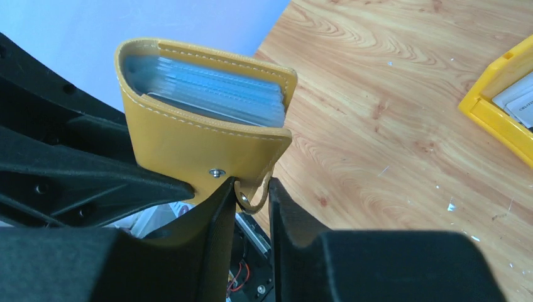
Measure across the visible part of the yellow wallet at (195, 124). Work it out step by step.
True span ~ 6.5 cm
Edges: (124, 111), (291, 142)
Span in pixels = sqrt((291 - 124)**2 + (142 - 111)**2) = 170 px
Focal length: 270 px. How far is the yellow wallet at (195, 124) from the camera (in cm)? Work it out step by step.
Distance from the camera = focal length * true span / span in pixels = 270 * 6.5 / 170 = 10.3 cm
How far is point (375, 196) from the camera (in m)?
0.395
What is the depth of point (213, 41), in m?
0.579
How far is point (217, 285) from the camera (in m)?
0.083
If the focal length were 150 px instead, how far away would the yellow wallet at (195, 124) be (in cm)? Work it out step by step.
Distance from the camera = focal length * true span / span in pixels = 150 * 6.5 / 170 = 5.7 cm
